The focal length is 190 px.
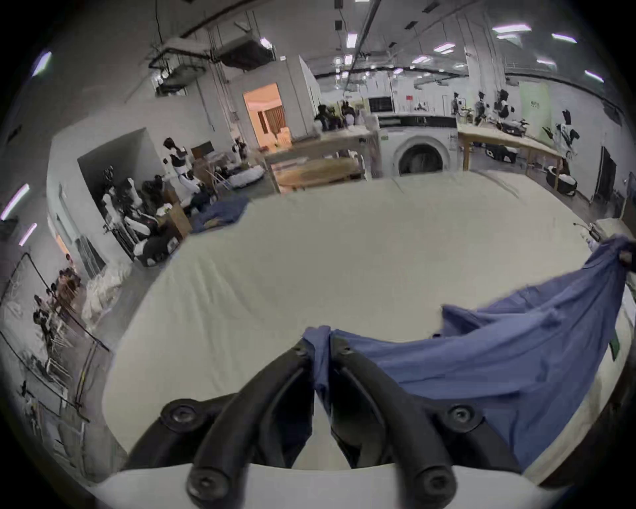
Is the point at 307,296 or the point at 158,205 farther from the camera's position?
the point at 158,205

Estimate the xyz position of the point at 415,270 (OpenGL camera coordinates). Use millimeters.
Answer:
(211, -33, -373)

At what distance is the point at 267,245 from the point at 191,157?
5.113 metres

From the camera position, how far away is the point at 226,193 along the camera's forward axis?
3.524 m

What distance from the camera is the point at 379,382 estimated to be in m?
0.070

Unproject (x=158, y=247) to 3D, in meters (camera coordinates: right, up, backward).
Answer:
(-2.055, 0.104, -1.859)

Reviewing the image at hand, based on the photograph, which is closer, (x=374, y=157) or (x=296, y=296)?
(x=296, y=296)

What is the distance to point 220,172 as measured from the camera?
3.482 meters

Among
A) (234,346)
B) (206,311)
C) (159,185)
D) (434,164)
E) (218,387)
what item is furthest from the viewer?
(159,185)

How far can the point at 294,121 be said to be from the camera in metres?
4.815

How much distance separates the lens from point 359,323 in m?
0.316

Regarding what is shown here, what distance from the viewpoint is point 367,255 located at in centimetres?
44.1

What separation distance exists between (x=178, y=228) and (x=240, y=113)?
15.335 ft

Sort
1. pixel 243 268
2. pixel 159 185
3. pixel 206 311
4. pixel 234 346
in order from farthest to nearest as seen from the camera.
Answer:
pixel 159 185, pixel 243 268, pixel 206 311, pixel 234 346

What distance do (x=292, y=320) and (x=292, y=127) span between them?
6.201 m

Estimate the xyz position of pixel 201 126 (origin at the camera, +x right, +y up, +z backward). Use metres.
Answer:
(-3.401, 3.760, -3.974)

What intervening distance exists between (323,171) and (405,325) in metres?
1.516

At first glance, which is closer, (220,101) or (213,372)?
(213,372)

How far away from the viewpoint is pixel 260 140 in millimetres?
5402

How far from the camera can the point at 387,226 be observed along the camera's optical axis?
51.3 cm

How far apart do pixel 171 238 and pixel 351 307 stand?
2.701 meters

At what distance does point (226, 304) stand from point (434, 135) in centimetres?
143.5

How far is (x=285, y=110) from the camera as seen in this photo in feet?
15.056
